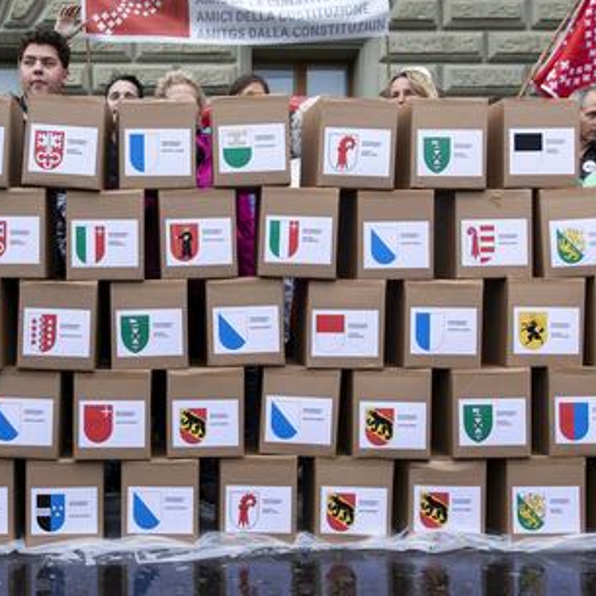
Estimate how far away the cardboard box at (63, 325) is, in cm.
365.2
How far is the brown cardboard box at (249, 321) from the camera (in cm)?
368.8
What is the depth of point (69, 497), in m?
3.719
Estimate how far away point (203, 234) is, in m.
3.680
